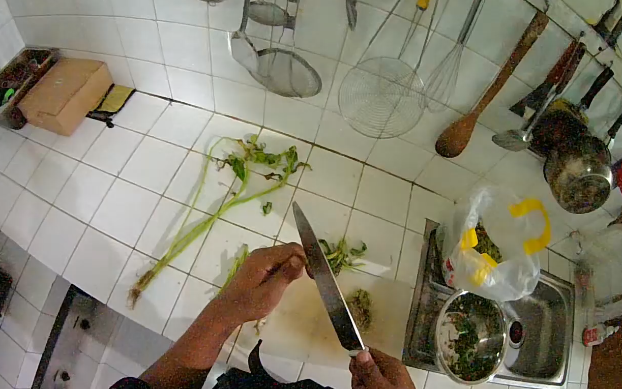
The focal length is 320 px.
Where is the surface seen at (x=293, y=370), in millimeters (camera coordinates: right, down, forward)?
(-30, 370, 589)

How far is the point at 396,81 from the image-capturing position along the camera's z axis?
615 mm

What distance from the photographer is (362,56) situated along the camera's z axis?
1.936 ft

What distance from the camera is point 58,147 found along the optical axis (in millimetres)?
733

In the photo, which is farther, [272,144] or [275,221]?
[272,144]

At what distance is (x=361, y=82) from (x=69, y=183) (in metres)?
0.814

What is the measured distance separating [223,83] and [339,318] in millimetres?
678

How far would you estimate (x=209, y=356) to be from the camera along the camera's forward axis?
36.9cm

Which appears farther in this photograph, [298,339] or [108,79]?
[108,79]

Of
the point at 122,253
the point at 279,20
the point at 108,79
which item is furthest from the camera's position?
the point at 108,79

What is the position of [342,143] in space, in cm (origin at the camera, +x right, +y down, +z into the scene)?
(8.7, -13.8, 84.2)

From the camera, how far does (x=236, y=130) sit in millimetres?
846

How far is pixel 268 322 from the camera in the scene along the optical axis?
25.20 inches

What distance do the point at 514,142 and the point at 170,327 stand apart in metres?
0.861

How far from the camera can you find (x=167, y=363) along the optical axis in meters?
0.346

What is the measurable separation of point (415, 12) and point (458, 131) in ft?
0.949

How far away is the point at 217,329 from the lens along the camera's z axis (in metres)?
0.360

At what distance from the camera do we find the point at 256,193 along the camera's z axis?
30.53 inches

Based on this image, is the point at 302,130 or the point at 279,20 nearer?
the point at 279,20

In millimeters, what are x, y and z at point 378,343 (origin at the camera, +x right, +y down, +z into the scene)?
(161, 336, 650)

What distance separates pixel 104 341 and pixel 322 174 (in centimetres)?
129.8

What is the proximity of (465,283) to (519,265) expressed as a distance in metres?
0.173

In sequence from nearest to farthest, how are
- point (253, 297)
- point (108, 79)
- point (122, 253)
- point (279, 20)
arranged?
point (253, 297) → point (279, 20) → point (122, 253) → point (108, 79)
